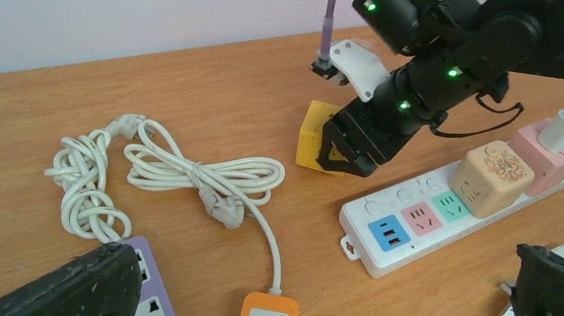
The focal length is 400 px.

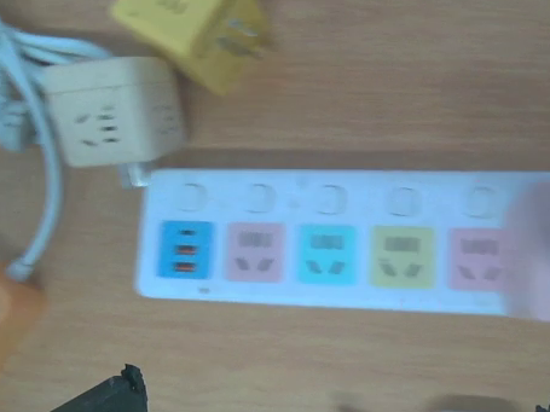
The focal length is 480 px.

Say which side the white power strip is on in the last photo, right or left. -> Right.
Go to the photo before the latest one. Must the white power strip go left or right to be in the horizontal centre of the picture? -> Left.
